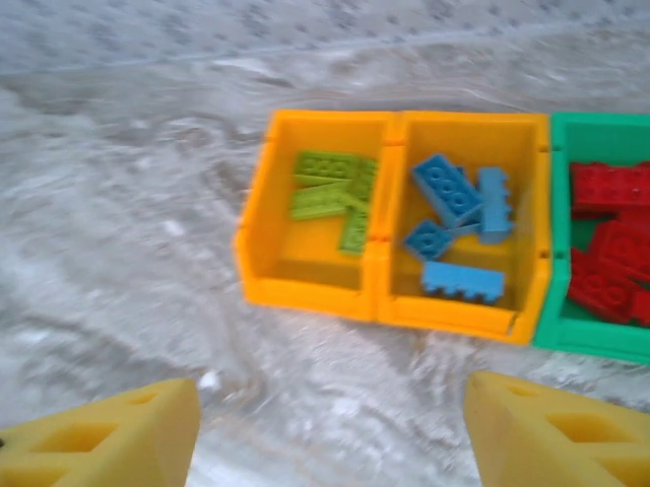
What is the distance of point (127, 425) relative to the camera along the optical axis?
0.068 metres

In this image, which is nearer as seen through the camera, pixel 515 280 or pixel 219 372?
pixel 515 280

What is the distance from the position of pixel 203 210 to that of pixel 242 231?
0.136 meters

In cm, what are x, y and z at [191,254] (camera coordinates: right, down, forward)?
(-14.8, 1.1, 43.4)

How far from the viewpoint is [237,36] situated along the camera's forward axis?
0.529 meters

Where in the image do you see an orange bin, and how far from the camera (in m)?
(457, 316), 0.309 m

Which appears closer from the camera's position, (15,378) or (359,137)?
(359,137)

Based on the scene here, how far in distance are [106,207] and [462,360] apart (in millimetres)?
441

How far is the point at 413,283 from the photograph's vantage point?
1.190 feet

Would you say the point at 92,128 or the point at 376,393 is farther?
the point at 92,128

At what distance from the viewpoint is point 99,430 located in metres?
0.071

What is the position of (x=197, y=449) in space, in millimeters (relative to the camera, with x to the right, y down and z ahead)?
(-116, 186, 355)

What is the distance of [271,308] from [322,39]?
0.358m

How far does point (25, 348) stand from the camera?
435 mm

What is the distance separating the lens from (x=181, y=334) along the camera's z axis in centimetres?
40.1

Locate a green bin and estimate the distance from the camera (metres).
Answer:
[579,336], 0.284 metres

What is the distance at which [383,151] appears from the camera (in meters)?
0.337

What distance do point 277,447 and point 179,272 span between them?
0.678 feet

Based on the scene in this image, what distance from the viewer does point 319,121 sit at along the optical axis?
36.9 cm
